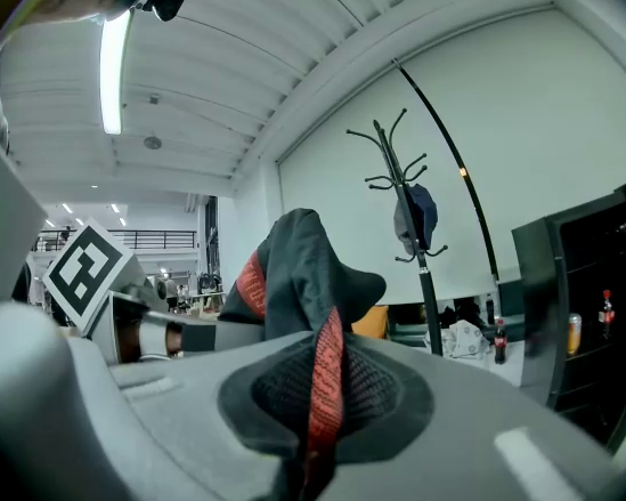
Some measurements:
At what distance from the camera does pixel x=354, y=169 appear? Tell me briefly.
Roughly 1.25 metres from the viewpoint.
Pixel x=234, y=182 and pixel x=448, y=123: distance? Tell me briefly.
Somewhere around 2.93 metres.
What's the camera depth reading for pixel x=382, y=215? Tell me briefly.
1.09 metres.
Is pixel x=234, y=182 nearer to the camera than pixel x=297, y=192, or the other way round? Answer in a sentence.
Pixel x=297, y=192 is nearer the lens.
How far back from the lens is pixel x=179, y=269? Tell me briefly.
Roughly 6.24 metres.
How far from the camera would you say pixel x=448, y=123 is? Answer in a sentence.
It's 0.71 metres away.
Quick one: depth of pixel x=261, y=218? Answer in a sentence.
I'd say 1.98 metres.
